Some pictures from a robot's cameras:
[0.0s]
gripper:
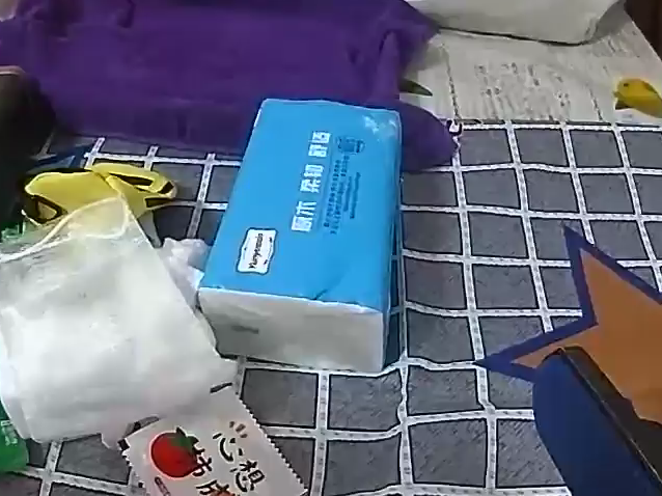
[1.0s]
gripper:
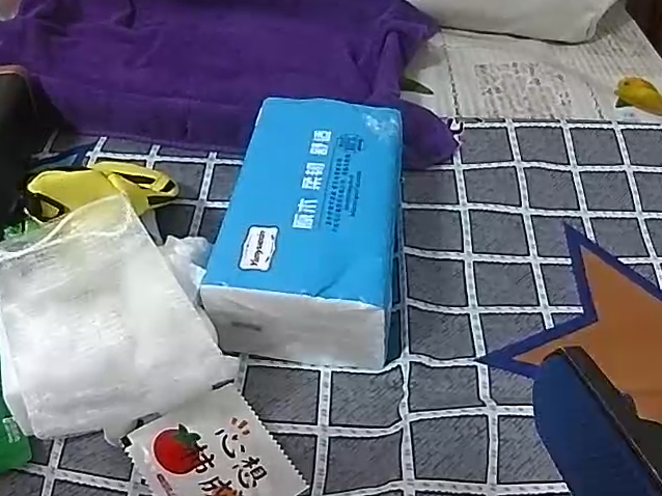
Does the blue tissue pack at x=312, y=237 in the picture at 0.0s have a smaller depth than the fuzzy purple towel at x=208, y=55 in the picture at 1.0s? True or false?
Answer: True.
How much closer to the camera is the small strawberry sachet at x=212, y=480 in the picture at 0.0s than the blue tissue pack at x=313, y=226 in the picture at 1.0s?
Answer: 53 mm.
